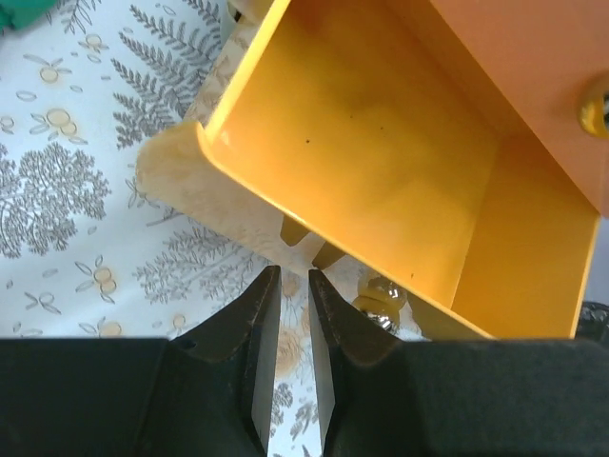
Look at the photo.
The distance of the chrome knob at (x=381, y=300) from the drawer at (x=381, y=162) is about 0.090 meters.
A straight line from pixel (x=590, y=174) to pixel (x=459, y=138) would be 0.085 meters long.
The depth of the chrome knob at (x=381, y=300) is 0.157 meters.
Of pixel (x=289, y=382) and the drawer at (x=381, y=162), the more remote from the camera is pixel (x=289, y=382).
